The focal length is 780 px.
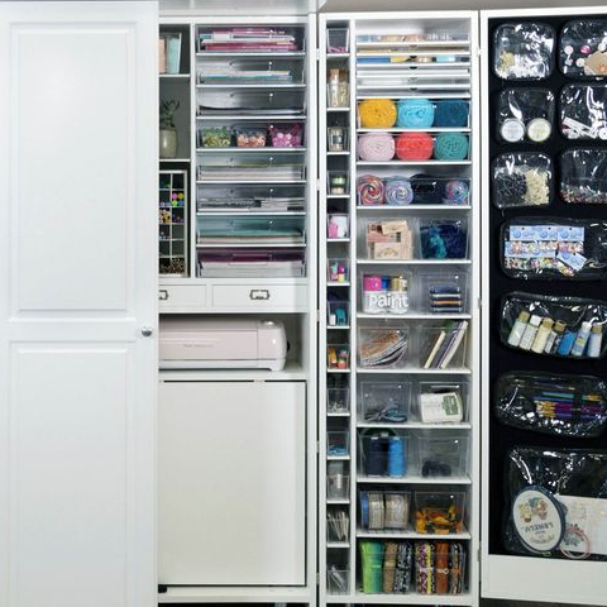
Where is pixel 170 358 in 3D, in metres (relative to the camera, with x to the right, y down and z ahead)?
(-0.47, 0.19, 2.71)

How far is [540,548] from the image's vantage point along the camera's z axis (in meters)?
2.81

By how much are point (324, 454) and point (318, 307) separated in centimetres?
50

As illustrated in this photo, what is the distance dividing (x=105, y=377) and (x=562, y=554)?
1.67m

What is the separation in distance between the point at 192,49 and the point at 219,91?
173 mm

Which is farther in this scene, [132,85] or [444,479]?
[444,479]

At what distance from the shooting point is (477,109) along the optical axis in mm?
2690

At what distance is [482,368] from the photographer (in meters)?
2.79

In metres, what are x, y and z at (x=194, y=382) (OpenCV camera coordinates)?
(-0.38, 0.27, 2.71)

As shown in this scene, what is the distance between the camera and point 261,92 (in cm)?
276

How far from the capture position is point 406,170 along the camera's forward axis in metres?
2.83

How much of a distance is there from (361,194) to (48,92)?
111 centimetres

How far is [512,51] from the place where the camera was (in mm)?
2676

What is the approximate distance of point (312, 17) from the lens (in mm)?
2606

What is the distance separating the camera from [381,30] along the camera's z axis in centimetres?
285

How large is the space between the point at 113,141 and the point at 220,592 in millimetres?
1571

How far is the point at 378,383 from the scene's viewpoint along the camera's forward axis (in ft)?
9.45

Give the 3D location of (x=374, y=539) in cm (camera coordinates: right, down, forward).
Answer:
(25, 84, 287)

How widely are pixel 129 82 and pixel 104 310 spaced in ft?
2.34

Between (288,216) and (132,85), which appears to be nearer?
(132,85)
